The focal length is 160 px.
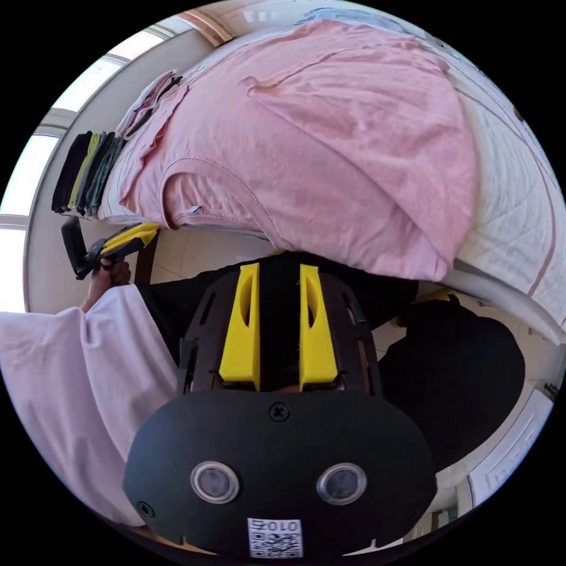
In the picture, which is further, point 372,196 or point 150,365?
point 150,365

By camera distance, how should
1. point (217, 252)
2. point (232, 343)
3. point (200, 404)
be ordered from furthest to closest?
point (217, 252)
point (232, 343)
point (200, 404)

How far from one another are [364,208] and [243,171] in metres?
0.094

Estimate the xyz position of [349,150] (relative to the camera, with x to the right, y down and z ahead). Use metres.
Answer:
(0.037, -0.078, 0.068)

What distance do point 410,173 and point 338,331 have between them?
0.093m

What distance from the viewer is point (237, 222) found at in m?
0.156

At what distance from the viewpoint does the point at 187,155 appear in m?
0.112

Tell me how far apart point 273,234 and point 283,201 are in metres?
0.035

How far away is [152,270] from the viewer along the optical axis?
974 mm

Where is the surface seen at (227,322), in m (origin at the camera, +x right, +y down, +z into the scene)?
(-0.028, 0.016, 0.077)

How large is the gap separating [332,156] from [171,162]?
16.8cm

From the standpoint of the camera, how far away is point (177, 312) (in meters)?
0.152

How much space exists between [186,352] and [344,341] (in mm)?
73

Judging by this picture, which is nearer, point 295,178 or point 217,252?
point 295,178

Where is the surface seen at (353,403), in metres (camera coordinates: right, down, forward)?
(0.024, 0.039, 0.046)

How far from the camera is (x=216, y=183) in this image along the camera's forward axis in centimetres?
12.4

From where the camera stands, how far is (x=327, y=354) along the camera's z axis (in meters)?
0.066

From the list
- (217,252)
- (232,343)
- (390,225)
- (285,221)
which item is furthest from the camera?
(217,252)

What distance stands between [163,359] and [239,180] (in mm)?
167

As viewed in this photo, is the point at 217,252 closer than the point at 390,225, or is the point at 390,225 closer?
the point at 390,225

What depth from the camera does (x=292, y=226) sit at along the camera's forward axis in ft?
0.419

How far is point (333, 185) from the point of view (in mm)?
91

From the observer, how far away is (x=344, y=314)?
0.082 metres
